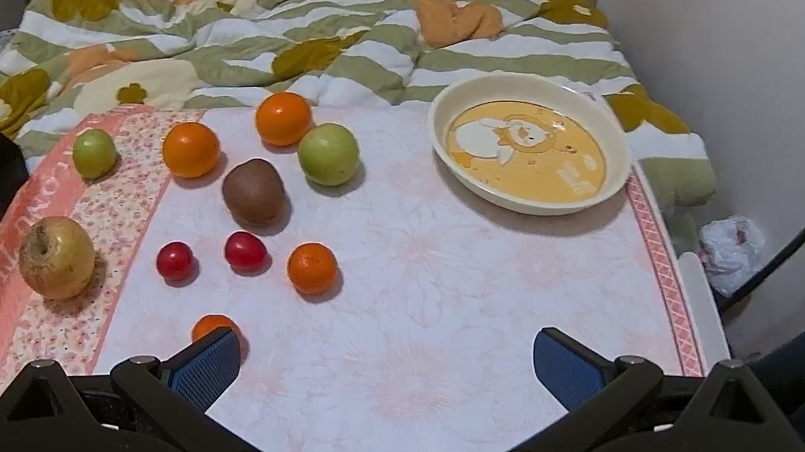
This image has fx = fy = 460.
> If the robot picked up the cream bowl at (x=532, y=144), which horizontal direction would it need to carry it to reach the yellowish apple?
left
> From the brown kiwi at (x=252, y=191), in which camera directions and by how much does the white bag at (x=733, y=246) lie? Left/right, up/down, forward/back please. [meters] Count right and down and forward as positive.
[+0.751, +0.070, +0.306]
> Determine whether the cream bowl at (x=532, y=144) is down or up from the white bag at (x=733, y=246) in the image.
up
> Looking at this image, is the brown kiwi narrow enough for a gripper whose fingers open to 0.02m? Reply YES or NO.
NO
